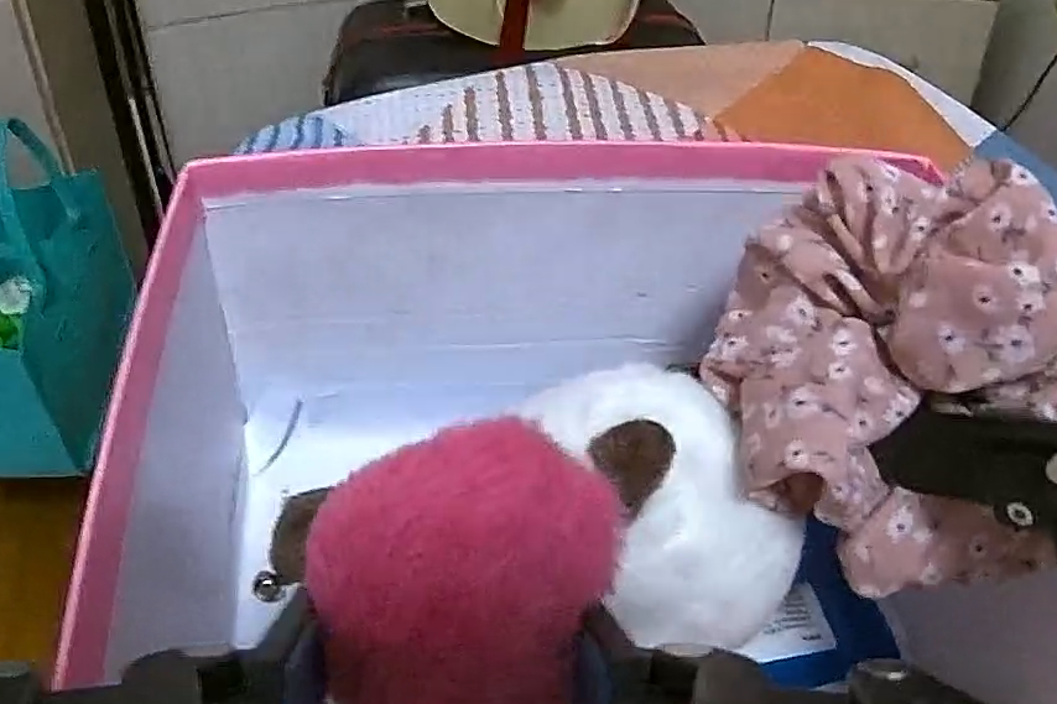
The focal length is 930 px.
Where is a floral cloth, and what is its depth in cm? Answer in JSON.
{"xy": [890, 291], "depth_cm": 15.6}
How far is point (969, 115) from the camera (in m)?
0.466
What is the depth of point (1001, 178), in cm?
14.0
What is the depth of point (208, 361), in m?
0.239
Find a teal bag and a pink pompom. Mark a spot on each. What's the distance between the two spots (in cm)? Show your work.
Teal bag: at (24, 408), depth ≈ 80.8 cm
Pink pompom: at (463, 554), depth ≈ 12.8 cm
Gap in the image plane ≈ 39.0 cm
Depth gap = 80.8 - 12.8 = 68.0 cm
Total distance = √(gap in the image plane² + depth gap²) = √(39.0² + 68.0²) = 78.4 cm
